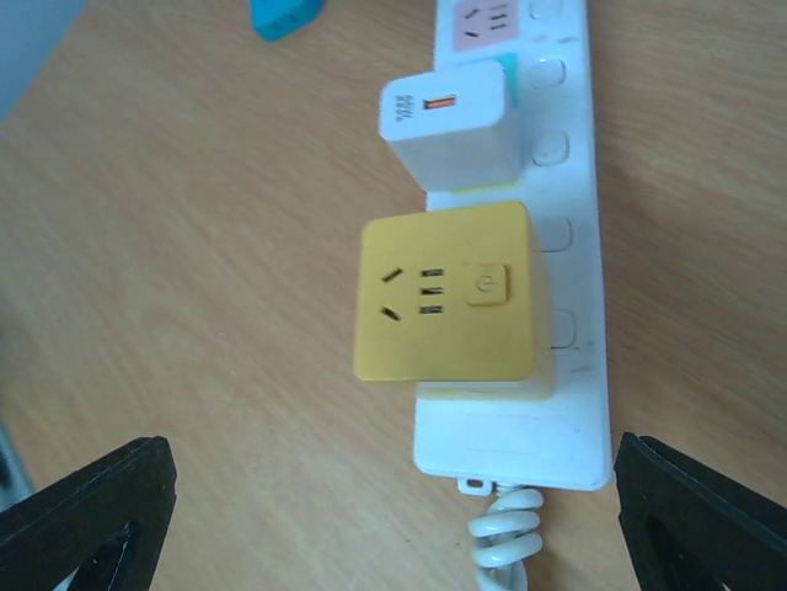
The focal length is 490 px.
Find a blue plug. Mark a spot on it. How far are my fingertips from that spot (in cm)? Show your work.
Where the fingertips would meet: pixel (393, 463), depth ~ 9.5 cm
Blue plug: pixel (274, 17), depth ~ 34.6 cm
Forward = object depth - fingertip depth = 34.6 - 9.5 = 25.1 cm
Right of the fingertips ~ -8.4 cm
Down from the fingertips ~ -23.1 cm
Total distance = sqrt(forward**2 + right**2 + down**2) = sqrt(25.1**2 + (-8.4)**2 + (-23.1)**2) = 35.1 cm
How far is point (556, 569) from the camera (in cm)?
19.9
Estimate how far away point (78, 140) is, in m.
0.435
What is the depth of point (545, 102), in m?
0.225
